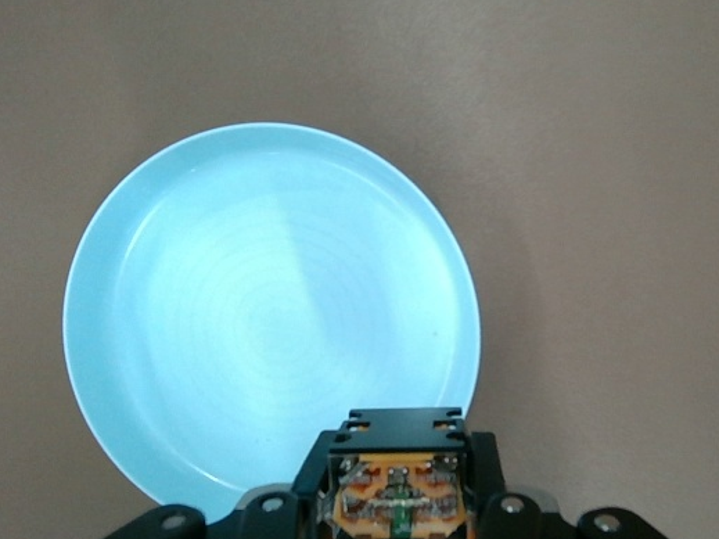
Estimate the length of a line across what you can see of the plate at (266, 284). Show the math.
True span ≈ 18.4 cm
Edge pixels: (72, 385), (444, 222)
Span in the image = √((444 − 72)² + (385 − 222)²) = 406 px
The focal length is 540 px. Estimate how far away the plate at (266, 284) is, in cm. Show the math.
Distance from the camera = focal length × true span / span in the image = 540 × 18.4 / 406 = 24.5 cm
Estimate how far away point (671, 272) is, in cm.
25.0
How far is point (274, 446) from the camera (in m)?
0.257
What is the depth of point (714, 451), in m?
0.256
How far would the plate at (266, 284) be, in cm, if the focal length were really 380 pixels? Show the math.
Distance from the camera = focal length × true span / span in the image = 380 × 18.4 / 406 = 17.2 cm
